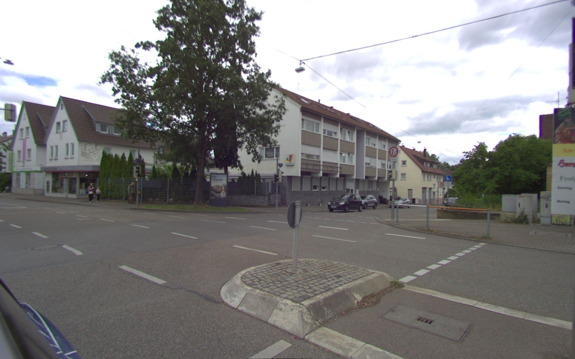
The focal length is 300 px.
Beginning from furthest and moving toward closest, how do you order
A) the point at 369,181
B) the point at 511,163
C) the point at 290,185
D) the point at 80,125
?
the point at 369,181, the point at 80,125, the point at 290,185, the point at 511,163

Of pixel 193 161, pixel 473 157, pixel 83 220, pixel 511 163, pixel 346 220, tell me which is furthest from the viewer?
pixel 473 157

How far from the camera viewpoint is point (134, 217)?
15.7m

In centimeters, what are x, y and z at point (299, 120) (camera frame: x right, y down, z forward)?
(170, -562, 2997)

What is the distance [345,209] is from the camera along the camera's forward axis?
77.9 feet

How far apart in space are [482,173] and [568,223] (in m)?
10.2

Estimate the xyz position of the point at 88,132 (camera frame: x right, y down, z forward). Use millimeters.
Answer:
(-22095, -5113, 33864)

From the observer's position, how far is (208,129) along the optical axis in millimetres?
20198

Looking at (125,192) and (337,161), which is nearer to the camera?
(125,192)

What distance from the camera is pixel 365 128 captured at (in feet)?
140

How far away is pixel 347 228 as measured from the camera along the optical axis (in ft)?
42.1

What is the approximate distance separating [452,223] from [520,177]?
11.6 metres

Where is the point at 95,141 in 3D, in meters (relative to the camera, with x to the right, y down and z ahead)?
(-21.06, -4.09, 33.55)

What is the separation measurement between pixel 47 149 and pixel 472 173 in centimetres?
4971

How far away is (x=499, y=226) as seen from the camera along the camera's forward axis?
497 inches

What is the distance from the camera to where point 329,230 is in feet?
38.9

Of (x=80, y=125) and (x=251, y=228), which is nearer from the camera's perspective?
(x=251, y=228)

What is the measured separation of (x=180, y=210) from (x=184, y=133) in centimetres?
510

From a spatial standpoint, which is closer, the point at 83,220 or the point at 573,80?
the point at 573,80

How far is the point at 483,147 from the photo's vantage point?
75.7ft

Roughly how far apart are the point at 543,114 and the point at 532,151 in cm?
2392

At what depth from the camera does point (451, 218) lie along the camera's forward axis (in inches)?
655

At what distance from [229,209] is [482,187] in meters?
18.6
